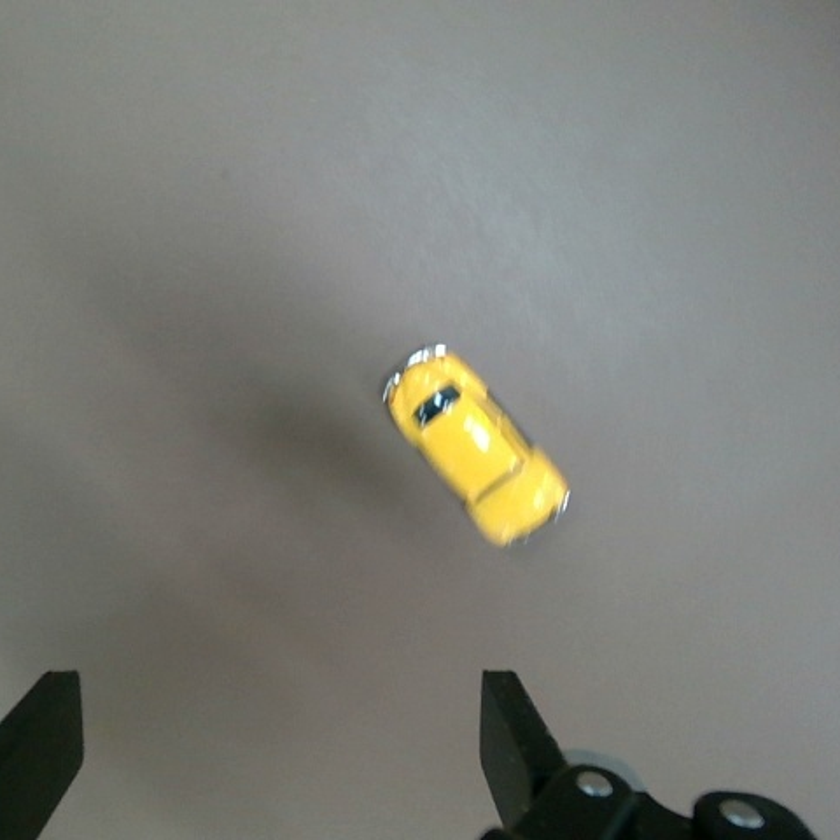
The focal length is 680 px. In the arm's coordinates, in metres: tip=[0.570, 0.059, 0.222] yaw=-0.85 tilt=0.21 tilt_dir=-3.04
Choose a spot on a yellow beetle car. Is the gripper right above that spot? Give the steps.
Yellow beetle car: pixel (513, 490)
Where the gripper would land: (353, 442)
Gap right in the picture ~ 0.079 m
Gap up in the picture ~ -0.009 m
Picture right, in the arm's axes = (cos(yaw), sin(yaw)) = (cos(-0.85), sin(-0.85)) = (0.660, -0.751)
Picture up, in the arm's axes = (-sin(yaw), cos(yaw)) = (0.751, 0.660)
Move = gap right * picture right + gap up * picture up = 0.079 * (0.660, -0.751) + (-0.009) * (0.751, 0.660) = (0.045, -0.065) m
Target = tip + move = (0.570, 0.059) + (0.045, -0.065) = (0.615, -0.006) m
Distance to move = sqrt(0.045**2 + (-0.065)**2) = 0.079 m
Lined up (within 0.02 m)? 0.079 >= 0.02, so no
